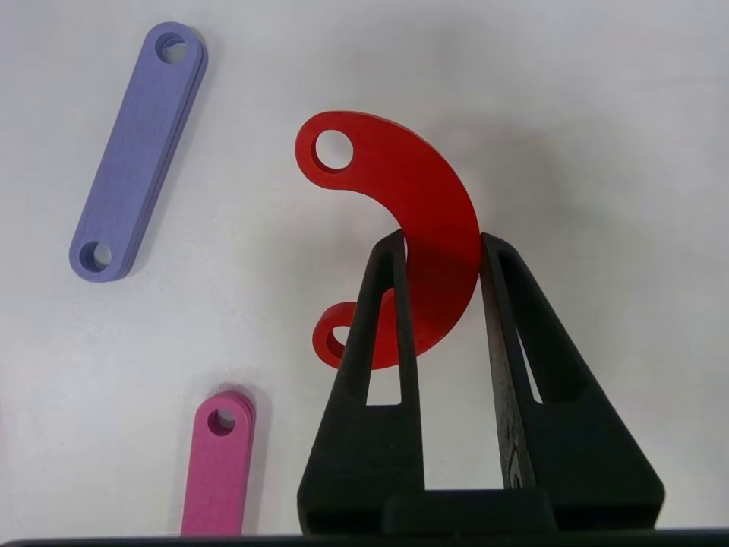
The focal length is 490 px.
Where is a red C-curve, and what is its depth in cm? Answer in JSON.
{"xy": [414, 198], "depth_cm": 12.3}
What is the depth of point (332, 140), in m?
0.163
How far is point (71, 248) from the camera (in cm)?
15.8
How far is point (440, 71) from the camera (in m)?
0.170
